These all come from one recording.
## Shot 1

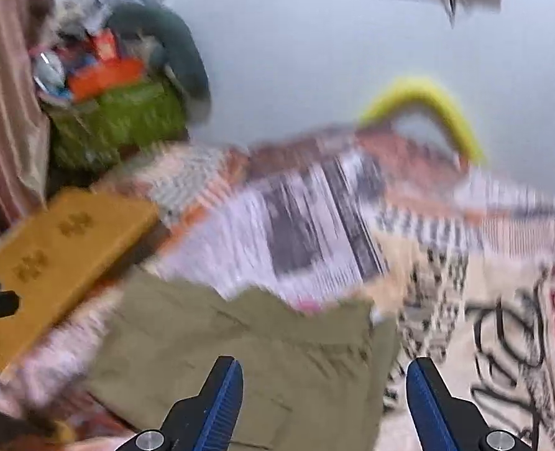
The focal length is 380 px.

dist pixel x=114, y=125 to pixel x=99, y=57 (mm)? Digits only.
323
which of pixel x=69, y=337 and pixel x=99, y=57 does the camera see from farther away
pixel x=99, y=57
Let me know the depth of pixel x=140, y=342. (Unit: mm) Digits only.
383
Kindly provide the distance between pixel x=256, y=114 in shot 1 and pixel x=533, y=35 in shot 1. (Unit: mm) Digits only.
1115
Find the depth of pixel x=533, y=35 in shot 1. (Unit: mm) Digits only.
931
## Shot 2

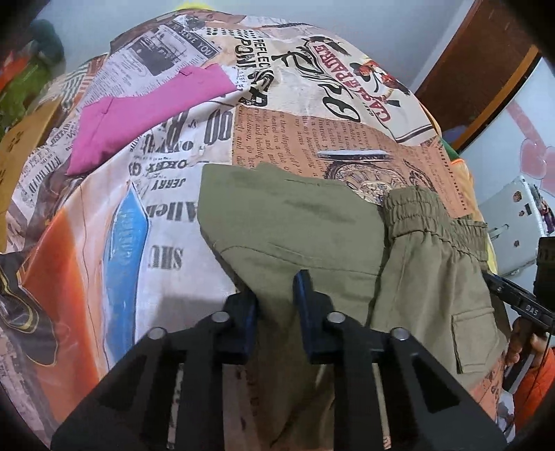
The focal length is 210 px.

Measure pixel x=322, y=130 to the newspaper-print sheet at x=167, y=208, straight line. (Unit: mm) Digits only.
214
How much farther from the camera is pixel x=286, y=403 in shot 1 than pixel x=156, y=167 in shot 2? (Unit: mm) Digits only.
103
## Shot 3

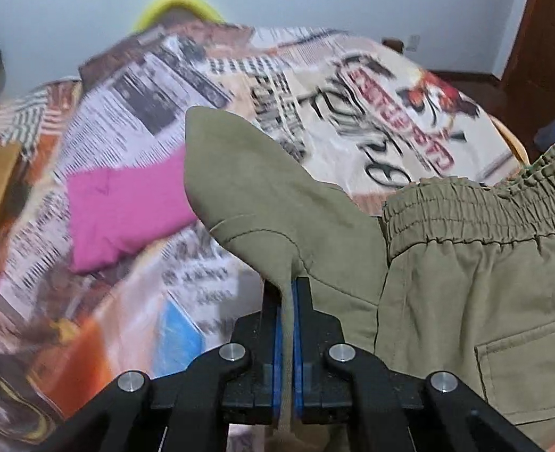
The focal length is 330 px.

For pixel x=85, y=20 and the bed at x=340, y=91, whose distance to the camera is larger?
pixel x=85, y=20
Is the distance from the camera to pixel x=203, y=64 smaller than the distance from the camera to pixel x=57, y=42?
Yes
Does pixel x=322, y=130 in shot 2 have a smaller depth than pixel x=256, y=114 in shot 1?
Yes
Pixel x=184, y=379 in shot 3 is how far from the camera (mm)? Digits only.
70
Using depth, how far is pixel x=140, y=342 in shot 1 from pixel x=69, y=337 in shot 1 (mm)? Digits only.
92
